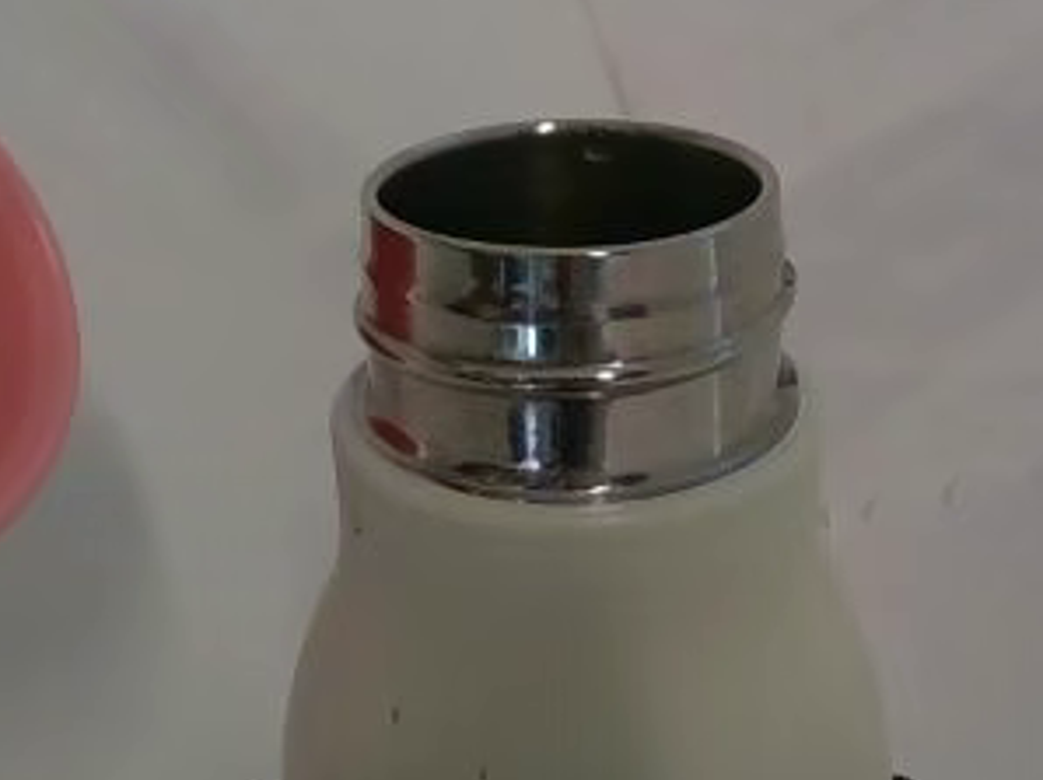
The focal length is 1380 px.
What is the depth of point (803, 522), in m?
0.14
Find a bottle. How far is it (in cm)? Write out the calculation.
Position in the image: (593, 771)
Endpoints: (307, 645), (852, 622)
Apparent span = √((852 - 307)² + (645 - 622)²) = 545 px
Actual span ≈ 5.6 cm
Depth = focal length · actual span / apparent span = 1380 · 5.6 / 545 = 14.2 cm
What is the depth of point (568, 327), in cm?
12.0
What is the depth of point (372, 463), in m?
0.13
